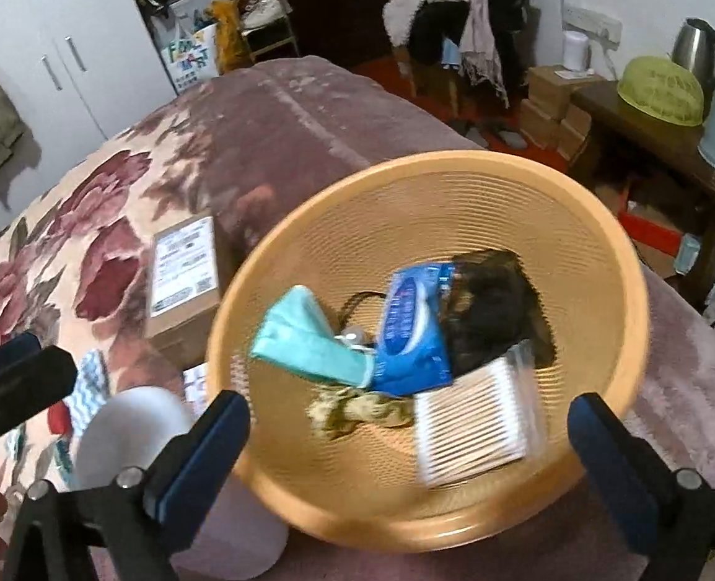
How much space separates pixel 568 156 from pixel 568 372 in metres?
1.271

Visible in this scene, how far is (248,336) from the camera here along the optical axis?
0.895ft

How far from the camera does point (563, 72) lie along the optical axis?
1.075m

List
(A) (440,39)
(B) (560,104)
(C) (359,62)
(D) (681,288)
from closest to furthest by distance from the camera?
(D) (681,288)
(B) (560,104)
(A) (440,39)
(C) (359,62)

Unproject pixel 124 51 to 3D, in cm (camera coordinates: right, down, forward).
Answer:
(-103.5, -100.9, 116.6)

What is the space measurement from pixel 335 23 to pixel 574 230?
7.671 feet

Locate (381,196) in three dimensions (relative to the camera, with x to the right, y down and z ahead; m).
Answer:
(0.019, -0.079, 0.312)

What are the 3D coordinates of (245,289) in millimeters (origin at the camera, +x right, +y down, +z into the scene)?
(-86, -1, 283)

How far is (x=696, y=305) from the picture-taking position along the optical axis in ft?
2.099

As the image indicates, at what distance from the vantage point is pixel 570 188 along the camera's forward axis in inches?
8.15

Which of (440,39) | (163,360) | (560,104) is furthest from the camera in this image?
(440,39)

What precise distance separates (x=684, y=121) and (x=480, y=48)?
80.0 cm

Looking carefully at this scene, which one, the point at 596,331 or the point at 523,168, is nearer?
the point at 596,331

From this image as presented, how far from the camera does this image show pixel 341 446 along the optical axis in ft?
0.864

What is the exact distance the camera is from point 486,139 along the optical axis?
1.363m

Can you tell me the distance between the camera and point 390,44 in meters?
2.118

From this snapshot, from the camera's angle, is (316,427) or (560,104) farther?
(560,104)

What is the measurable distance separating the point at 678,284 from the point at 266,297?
0.958 metres

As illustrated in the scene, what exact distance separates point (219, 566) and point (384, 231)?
0.951ft

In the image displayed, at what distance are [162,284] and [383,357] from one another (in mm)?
238

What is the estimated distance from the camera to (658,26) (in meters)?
0.683

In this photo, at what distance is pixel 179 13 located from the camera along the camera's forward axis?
1239mm
